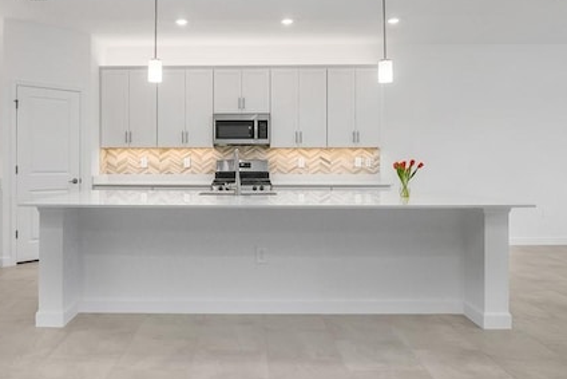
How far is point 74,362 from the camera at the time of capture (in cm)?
256

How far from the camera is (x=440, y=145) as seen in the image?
645 centimetres

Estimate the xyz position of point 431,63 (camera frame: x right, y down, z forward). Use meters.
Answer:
(2.04, -1.77, 6.33)

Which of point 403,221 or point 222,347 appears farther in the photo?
point 403,221

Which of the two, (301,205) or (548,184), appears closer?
(301,205)

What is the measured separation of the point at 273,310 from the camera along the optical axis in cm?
350

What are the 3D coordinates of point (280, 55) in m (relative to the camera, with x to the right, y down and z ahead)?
(-0.06, -1.88, 6.15)

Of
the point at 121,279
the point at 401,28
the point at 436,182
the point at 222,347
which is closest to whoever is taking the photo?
the point at 222,347

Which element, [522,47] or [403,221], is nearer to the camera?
[403,221]

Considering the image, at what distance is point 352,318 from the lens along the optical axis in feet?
11.4

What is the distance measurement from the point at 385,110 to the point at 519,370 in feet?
13.7

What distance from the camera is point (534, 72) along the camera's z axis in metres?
6.46

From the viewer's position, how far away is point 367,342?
3.04 metres

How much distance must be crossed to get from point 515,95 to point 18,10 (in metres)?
6.41

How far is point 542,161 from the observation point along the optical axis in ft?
21.6

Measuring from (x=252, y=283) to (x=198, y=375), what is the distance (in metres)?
1.08

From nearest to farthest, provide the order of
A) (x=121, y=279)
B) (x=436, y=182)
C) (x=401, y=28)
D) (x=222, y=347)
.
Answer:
1. (x=222, y=347)
2. (x=121, y=279)
3. (x=401, y=28)
4. (x=436, y=182)

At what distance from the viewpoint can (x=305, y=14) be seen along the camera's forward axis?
476 cm

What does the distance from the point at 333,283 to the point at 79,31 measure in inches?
169

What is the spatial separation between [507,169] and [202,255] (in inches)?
193

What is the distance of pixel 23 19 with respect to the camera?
464 centimetres

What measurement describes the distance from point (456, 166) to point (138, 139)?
443 cm

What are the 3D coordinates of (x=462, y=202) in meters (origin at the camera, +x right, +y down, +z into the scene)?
(1.20, 0.08, 3.19)
